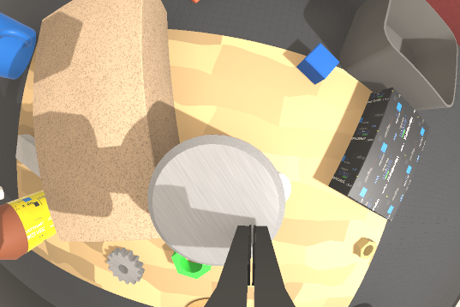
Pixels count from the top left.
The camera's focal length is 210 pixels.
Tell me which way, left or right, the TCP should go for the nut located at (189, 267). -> left
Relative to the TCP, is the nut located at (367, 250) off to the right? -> yep
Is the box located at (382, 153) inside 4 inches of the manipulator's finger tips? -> nope
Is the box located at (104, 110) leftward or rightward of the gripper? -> left
